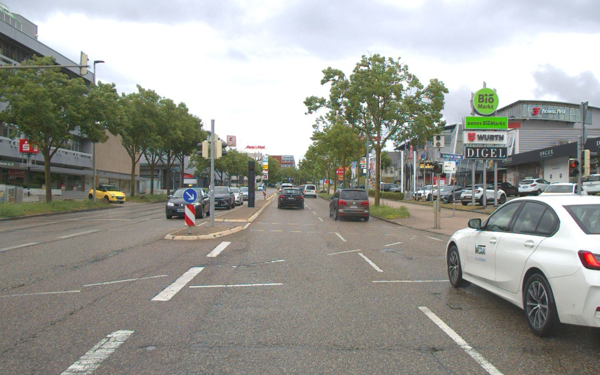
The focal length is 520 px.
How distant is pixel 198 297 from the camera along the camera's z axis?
727 cm

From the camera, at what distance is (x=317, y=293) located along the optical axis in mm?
7718

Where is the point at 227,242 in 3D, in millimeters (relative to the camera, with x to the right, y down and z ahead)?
(-2057, 1493, 14841)

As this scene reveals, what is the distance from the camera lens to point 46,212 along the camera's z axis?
29.8m

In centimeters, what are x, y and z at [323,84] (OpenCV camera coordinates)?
(164, -672, 3554)

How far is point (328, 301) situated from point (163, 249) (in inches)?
262

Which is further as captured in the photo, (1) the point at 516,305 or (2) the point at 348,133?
(2) the point at 348,133

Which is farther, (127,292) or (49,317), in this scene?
(127,292)

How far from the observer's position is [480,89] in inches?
1434

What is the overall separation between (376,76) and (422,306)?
26.9 m

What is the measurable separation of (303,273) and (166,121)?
1818 inches

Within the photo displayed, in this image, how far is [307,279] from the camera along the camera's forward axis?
8929 mm

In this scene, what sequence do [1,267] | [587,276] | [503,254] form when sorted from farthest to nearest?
[1,267], [503,254], [587,276]

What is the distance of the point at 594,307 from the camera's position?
460cm

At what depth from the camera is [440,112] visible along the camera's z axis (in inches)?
1346

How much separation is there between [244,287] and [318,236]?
9.57 meters

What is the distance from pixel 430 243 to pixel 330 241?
3055 mm

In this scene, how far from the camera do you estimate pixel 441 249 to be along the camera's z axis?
14.0m

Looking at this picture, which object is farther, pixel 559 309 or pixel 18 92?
pixel 18 92

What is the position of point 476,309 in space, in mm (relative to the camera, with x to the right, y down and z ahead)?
(2326, 1529, 6840)

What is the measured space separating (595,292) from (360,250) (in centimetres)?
881

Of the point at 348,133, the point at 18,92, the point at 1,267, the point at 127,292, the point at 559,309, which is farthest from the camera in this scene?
the point at 348,133

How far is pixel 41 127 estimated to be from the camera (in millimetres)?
33928
